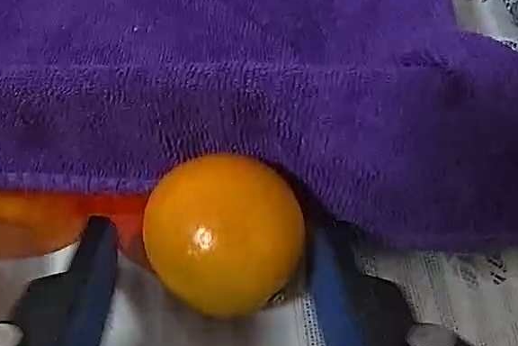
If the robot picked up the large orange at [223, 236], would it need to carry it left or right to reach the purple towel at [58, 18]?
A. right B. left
B

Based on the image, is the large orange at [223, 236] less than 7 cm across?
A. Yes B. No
A

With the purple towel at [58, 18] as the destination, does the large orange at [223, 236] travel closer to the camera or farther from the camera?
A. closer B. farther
B

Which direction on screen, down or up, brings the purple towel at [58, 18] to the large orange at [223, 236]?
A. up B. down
B

